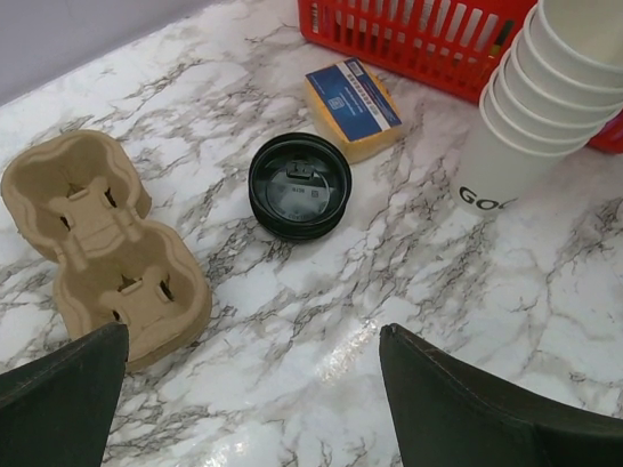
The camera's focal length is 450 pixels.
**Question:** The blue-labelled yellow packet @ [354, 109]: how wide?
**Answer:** 8.1 centimetres

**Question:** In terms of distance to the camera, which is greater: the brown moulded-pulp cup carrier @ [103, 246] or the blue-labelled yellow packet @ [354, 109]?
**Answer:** the blue-labelled yellow packet

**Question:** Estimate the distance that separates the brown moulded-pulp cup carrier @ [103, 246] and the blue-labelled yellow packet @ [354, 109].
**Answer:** 28.0 centimetres

